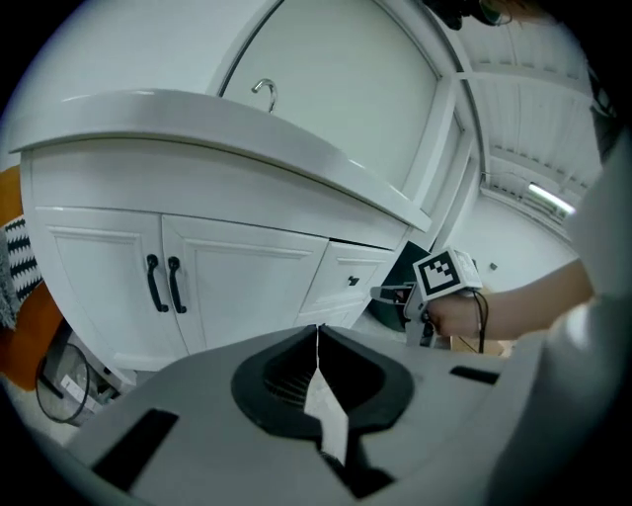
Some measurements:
The range from the camera to point (x=332, y=248) is 32.6 centimetres.
Seen from the camera, point (x=368, y=246) lies at a depth of 40.4 centimetres.
In the real scene, point (x=231, y=283) and point (x=332, y=248) are separated by 21.7 centimetres, point to point.
The segment joining point (x=368, y=246) and point (x=408, y=237) has a length of 19.5 centimetres.
The depth of point (x=217, y=190) is 16.9 centimetres.
The camera is separated from point (x=231, y=283) by 25.5 centimetres.
Measured from the camera, point (x=375, y=226) is 36.3 centimetres away.
The distance from the camera to point (x=218, y=227) is 19.6 centimetres.
